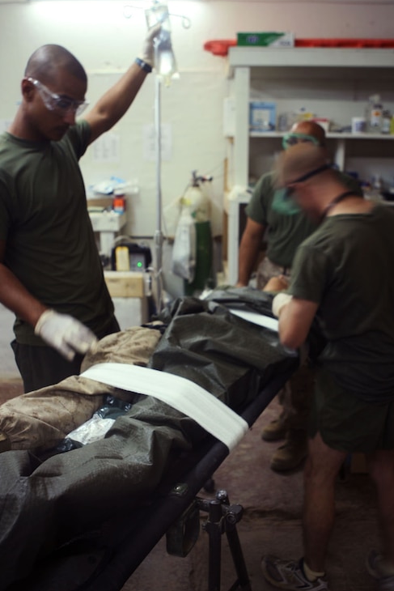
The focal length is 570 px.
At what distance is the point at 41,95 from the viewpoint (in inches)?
69.0

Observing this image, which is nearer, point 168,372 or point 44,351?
point 168,372

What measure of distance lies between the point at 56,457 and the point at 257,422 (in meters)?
2.26

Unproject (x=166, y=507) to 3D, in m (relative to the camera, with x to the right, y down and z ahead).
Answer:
(-0.06, 0.39, 1.05)

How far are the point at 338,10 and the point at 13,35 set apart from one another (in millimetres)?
2281

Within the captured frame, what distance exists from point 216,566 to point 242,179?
8.29 feet

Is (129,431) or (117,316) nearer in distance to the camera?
(129,431)

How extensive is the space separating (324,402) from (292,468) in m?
1.02

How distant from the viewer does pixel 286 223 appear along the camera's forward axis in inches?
104

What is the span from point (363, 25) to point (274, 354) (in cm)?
333

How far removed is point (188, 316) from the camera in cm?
162

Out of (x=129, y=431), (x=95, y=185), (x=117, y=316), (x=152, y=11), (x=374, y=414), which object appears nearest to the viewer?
(x=129, y=431)

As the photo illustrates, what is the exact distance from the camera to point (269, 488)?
252cm

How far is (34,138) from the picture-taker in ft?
5.99

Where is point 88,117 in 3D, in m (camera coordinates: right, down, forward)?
(-0.42, -0.68, 2.22)

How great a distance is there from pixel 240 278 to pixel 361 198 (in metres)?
1.28

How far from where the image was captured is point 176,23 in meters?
4.07

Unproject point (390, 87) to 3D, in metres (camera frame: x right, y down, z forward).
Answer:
(1.28, -1.37, 3.83)

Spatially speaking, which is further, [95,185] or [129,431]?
[95,185]

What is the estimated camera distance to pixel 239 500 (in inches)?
95.5

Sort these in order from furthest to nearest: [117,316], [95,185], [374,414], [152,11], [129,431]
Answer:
[95,185]
[117,316]
[152,11]
[374,414]
[129,431]

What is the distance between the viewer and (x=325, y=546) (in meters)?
1.86

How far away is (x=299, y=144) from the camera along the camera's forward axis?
68.5 inches
